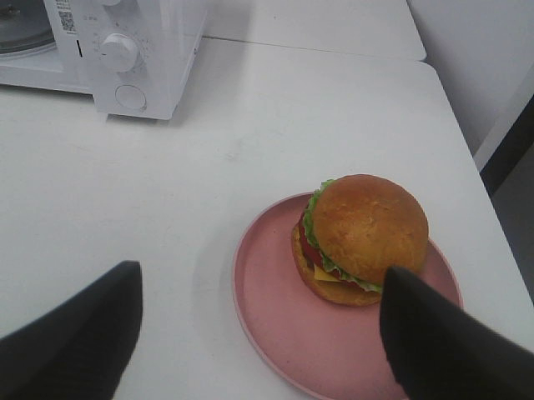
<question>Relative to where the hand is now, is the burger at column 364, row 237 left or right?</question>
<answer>Right.</answer>
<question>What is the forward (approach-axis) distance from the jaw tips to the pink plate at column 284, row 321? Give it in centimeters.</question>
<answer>19.2cm.</answer>
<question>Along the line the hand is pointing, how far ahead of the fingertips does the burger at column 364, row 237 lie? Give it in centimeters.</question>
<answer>18.7cm.</answer>
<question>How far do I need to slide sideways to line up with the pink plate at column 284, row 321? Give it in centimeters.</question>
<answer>1.8cm to the right.</answer>
